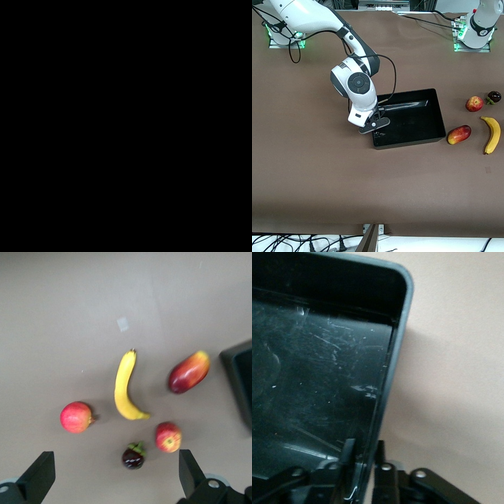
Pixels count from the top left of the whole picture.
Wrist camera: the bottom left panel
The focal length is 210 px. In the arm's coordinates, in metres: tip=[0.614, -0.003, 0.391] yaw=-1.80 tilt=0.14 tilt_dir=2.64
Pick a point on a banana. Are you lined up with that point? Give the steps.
Banana: at (125, 386)
Spot straight below the gripper: (132, 367)
Error right in the picture ≈ -0.018 m
Error up in the picture ≈ -0.047 m
Picture right, in the arm's axes = (cos(yaw), sin(yaw)) = (cos(-1.80), sin(-1.80)) = (-0.227, -0.974)
Picture up, in the arm's axes = (-sin(yaw), cos(yaw)) = (0.974, -0.227)
Move = error right × picture right + error up × picture up = -0.018 × (-0.227, -0.974) + (-0.047) × (0.974, -0.227) = (-0.042, 0.028) m
New position = tip + move = (0.614, -0.003) + (-0.042, 0.028) = (0.572, 0.025) m
Distance to move = √((-0.042)² + 0.028²) = 0.050 m
Lined up (within 0.02 m)? 0.050 ≥ 0.02, so no
